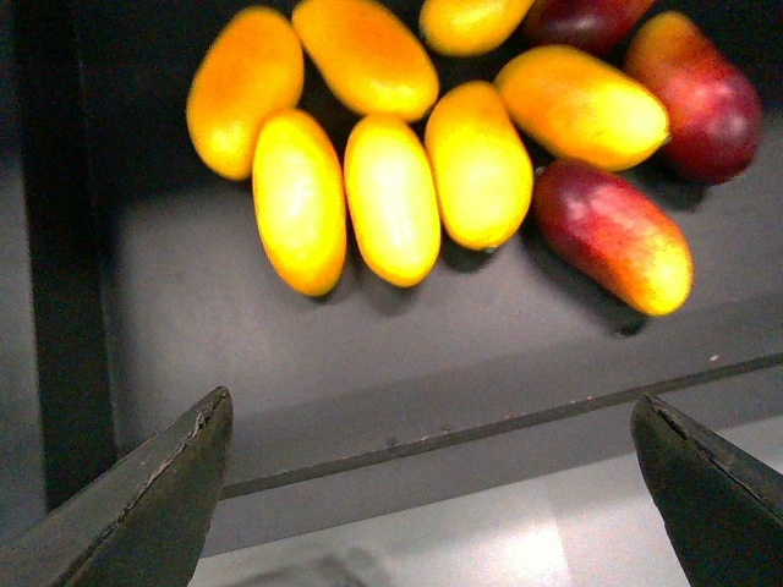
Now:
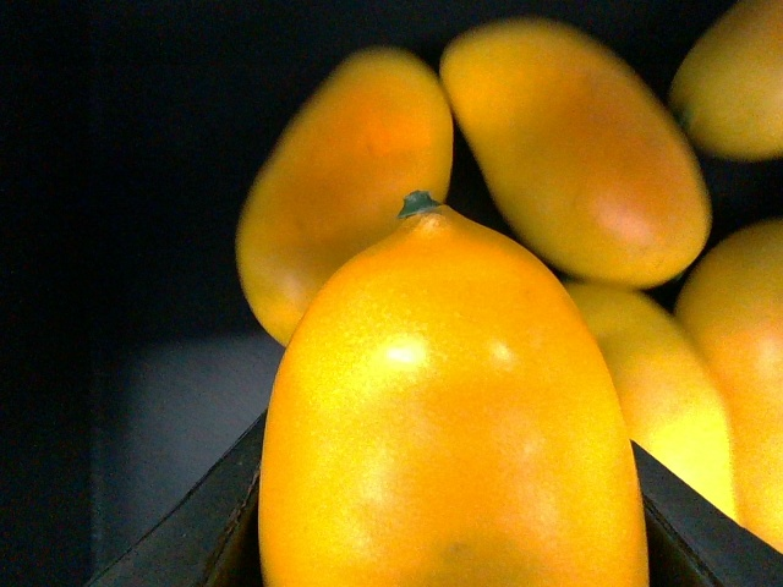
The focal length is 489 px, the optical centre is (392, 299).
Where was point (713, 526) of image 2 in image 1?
on the gripper
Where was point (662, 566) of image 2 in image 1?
on the gripper
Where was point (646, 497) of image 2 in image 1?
on the gripper
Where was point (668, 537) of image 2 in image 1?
on the gripper
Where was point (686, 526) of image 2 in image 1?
on the gripper
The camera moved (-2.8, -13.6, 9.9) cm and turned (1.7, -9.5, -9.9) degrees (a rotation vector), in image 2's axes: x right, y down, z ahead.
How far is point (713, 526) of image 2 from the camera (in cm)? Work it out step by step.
In image 1: it moves with the camera, so can't triangulate
Estimated depth ≈ 6.7 cm
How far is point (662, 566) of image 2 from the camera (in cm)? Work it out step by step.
In image 1: it moves with the camera, so can't triangulate
Estimated depth ≈ 7.0 cm
